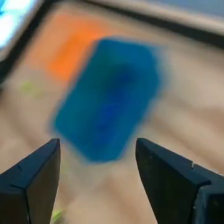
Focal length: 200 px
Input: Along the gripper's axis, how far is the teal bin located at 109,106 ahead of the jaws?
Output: Along the tool axis, the teal bin located at 109,106 sits beyond the tool tip by 24.3 centimeters.
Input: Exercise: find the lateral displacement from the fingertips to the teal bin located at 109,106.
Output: The side offset from the fingertips to the teal bin located at 109,106 works out to 3.8 centimeters to the right.
